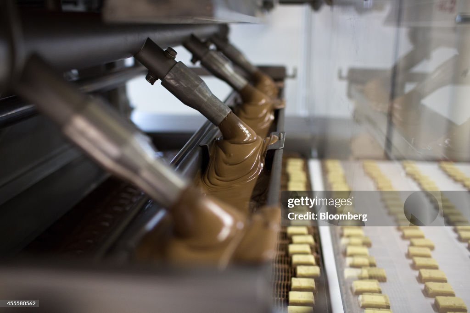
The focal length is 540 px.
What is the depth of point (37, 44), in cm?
58.7
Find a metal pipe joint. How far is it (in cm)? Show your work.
Pixel: (181, 82)
Edge pixels: (142, 48), (224, 118)
Size in pixels = √((224 − 142)² + (118 − 48)²) = 108 px
Real size ≈ 16.0 cm
Distance from the camera = focal length × real size / size in pixels = 540 × 16.0 / 108 = 80.0 cm
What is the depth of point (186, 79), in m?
0.79
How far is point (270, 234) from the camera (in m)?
0.57
